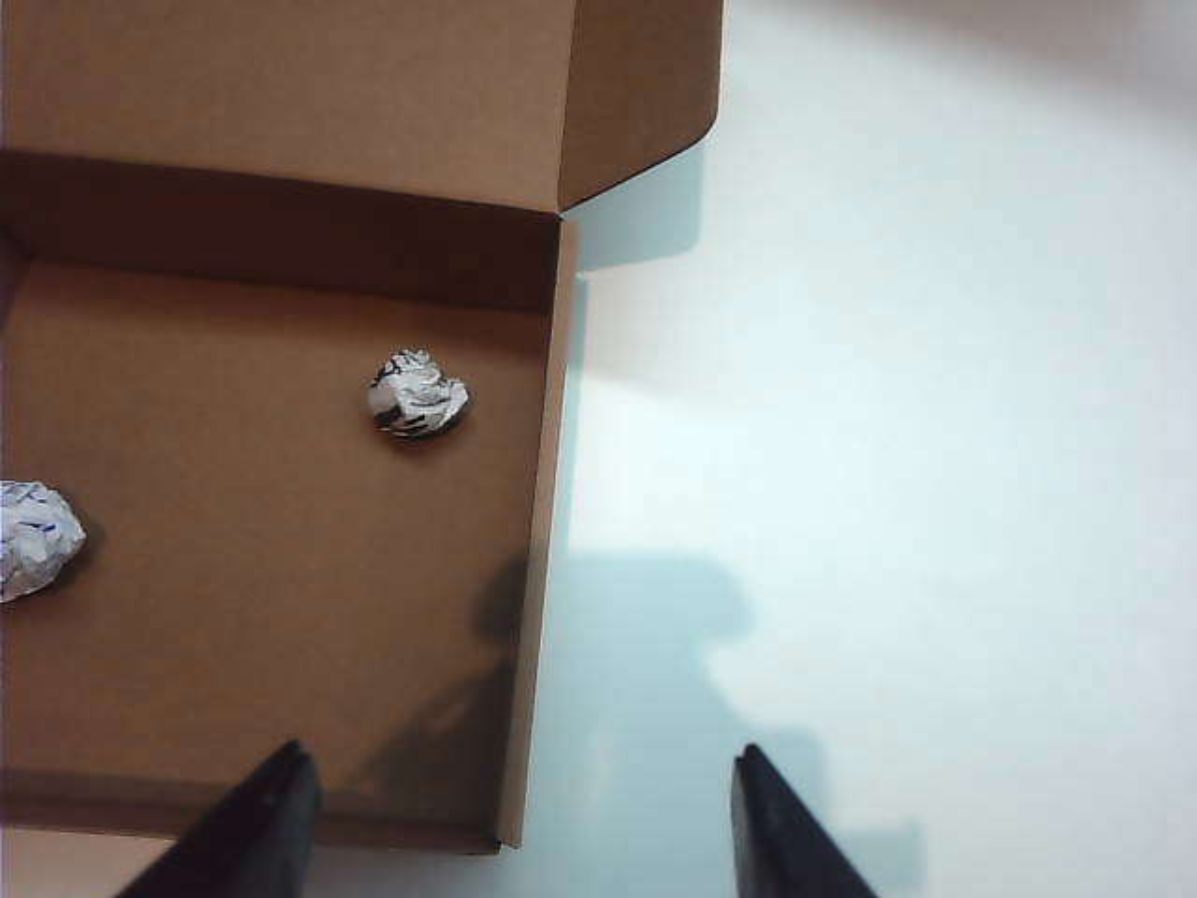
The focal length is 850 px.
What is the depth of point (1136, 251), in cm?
36.2
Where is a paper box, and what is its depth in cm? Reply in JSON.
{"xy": [264, 195], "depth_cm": 27.5}
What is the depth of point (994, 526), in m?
0.313
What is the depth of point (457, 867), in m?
0.259
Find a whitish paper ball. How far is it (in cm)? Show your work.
Pixel: (43, 537)
Opposite edges: (43, 485), (43, 588)
Size in the image = 588 − 485 = 103 px
Physical size ≈ 3.2 cm
Depth = focal length × physical size ÷ size in the image = 850 × 3.2 ÷ 103 = 26.4 cm
